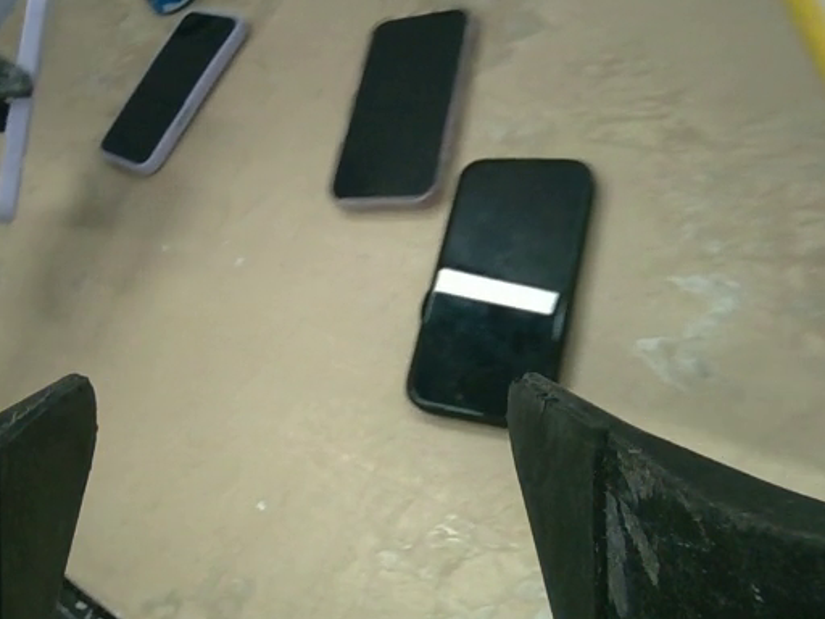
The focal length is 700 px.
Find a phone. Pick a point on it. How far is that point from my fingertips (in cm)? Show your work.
Where the fingertips would meet: pixel (302, 386), depth ≈ 15.0 cm
Phone: pixel (194, 57), depth ≈ 56.4 cm
Forward = object depth - fingertip depth = 56.4 - 15.0 = 41.4 cm
Right of the fingertips ≈ -9.2 cm
Down from the fingertips ≈ -22.3 cm
Total distance = √(forward² + right² + down²) = √(41.4² + (-9.2)² + (-22.3)²) = 47.9 cm
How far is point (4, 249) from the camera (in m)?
0.609
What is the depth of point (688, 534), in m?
0.079
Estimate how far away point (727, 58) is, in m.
0.368
